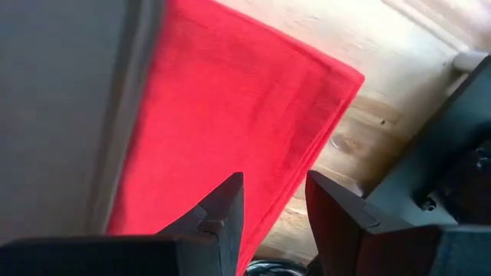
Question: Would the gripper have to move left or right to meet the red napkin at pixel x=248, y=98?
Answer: left

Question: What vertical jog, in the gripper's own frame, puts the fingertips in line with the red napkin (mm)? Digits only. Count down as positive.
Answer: -25

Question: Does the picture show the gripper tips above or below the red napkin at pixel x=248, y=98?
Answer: below

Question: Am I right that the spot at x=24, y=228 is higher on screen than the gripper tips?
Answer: no

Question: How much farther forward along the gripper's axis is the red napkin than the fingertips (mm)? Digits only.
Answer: 54

